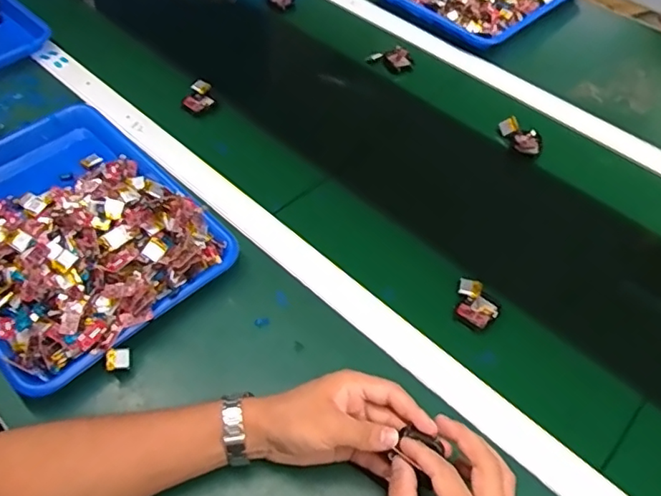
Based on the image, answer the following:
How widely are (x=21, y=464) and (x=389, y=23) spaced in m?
0.790

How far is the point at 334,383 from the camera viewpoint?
17.86 inches

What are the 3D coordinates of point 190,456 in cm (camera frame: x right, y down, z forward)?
(-11.0, 16.3, 43.4)

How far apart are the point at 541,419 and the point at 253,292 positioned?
0.302 metres

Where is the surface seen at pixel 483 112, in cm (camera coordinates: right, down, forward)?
(20.2, -18.0, 76.0)

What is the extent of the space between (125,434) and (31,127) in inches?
16.96

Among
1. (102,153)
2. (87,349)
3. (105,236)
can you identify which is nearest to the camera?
(87,349)

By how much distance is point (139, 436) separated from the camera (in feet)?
1.403

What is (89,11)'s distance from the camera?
1291 mm

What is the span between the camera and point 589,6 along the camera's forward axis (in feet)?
3.066

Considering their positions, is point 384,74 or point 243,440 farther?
point 384,74

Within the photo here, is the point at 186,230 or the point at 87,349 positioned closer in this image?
the point at 87,349

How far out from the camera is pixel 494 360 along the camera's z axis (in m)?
0.559

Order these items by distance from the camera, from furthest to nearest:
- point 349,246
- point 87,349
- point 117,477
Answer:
point 349,246, point 87,349, point 117,477

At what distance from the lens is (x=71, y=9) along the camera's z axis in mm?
1268

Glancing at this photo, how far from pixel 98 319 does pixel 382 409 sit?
0.884 ft

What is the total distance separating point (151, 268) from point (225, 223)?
101 mm

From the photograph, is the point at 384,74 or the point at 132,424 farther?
the point at 384,74

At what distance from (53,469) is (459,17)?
798 mm

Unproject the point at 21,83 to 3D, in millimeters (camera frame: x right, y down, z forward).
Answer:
(-422, -225, 744)

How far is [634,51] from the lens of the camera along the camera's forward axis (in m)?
0.869

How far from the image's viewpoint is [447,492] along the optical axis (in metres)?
0.384

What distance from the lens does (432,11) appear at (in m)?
0.885
